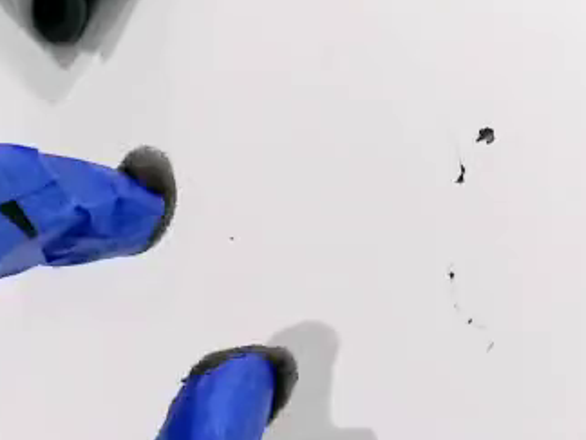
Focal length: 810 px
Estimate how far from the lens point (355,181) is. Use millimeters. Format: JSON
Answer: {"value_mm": 168}
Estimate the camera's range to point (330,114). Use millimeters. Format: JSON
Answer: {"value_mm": 180}
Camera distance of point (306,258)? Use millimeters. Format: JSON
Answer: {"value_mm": 169}
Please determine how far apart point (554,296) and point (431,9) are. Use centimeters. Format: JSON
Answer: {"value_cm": 6.9}
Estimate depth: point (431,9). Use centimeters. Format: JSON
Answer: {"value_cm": 17.0}
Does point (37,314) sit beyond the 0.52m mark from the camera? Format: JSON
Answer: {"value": false}
